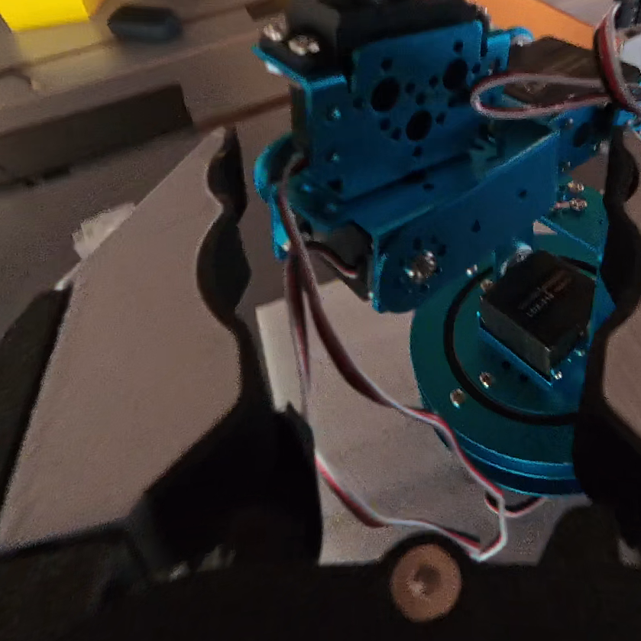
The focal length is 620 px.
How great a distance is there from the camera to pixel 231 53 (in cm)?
67.1

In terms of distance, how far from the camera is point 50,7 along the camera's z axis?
1.48 metres

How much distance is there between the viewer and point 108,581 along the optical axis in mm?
66

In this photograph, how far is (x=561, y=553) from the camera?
60 millimetres

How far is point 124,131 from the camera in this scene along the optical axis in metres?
0.60

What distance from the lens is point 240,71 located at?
64.0 cm

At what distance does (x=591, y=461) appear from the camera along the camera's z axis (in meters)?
0.08
